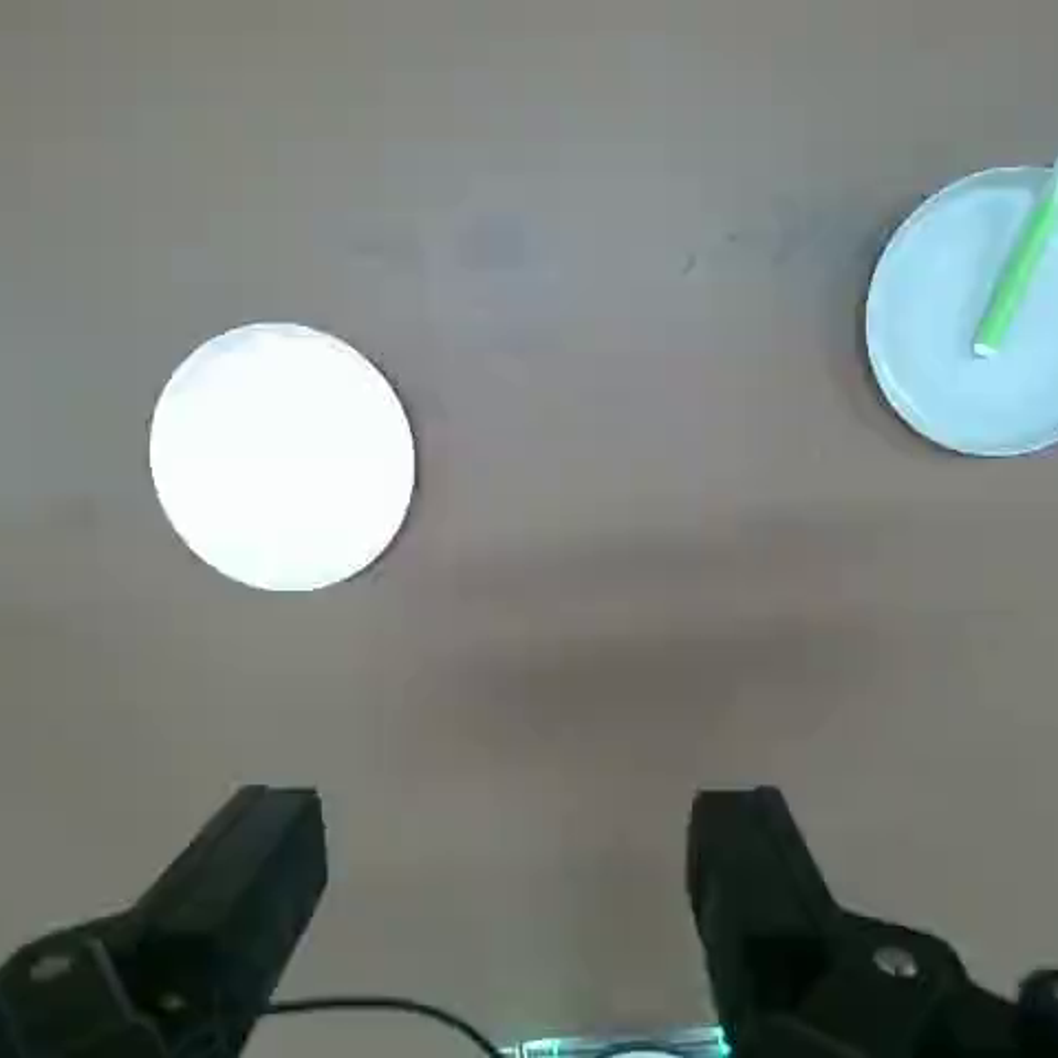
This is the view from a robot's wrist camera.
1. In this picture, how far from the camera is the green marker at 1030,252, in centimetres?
Estimated at 54.6 centimetres.
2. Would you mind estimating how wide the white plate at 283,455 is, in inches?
It measures about 7.4 inches.
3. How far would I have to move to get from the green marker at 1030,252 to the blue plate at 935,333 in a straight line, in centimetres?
That's roughly 7.4 centimetres.
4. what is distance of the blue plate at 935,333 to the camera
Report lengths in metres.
Somewhere near 0.570 metres.
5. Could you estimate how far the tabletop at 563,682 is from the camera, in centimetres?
Approximately 62.6 centimetres.
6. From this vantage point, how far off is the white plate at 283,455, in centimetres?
That's 59.9 centimetres.
